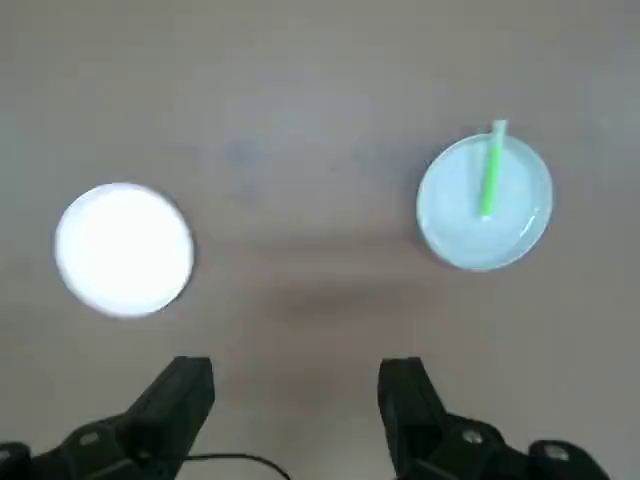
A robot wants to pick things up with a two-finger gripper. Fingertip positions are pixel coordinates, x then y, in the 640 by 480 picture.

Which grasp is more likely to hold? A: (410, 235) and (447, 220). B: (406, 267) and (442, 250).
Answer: A

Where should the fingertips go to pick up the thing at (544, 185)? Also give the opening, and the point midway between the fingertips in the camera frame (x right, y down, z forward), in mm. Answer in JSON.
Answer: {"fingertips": [[469, 174], [511, 179]], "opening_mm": 61, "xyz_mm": [234, -94, 537]}

